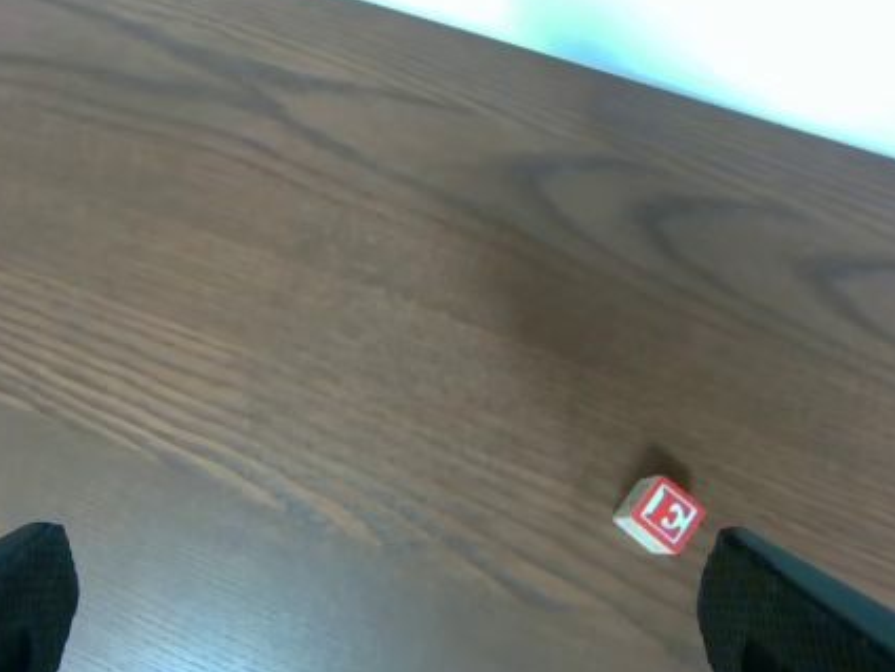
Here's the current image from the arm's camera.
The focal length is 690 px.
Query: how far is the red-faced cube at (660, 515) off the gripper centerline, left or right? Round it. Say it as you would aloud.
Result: right by fifteen centimetres
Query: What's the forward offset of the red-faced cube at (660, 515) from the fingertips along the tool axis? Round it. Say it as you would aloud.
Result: twenty-one centimetres
